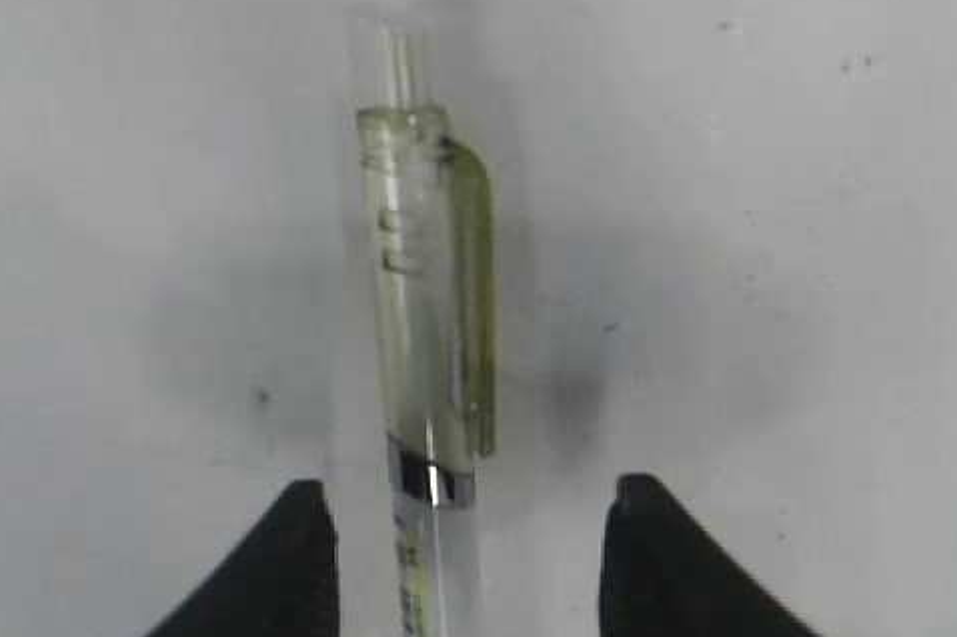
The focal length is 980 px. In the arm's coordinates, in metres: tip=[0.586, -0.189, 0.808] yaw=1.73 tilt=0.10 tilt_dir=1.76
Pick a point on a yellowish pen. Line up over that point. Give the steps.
Yellowish pen: at (427, 459)
Spot straight below the gripper: (456, 467)
Offset right in the picture ≈ -0.004 m
Offset up in the picture ≈ 0.002 m
Picture right, in the arm's axes = (cos(yaw), sin(yaw)) = (cos(1.73), sin(1.73)) = (-0.159, 0.987)
Picture up, in the arm's axes = (-sin(yaw), cos(yaw)) = (-0.987, -0.159)
Move = offset right × picture right + offset up × picture up = -0.004 × (-0.159, 0.987) + 0.002 × (-0.987, -0.159) = (-0.001, -0.004) m
Goal = tip + move = (0.586, -0.189) + (-0.001, -0.004) = (0.585, -0.193) m
Length of the move = √((-0.001)² + (-0.004)²) = 0.004 m
Lined up already (within 0.02 m)? 0.004 < 0.02, so yes
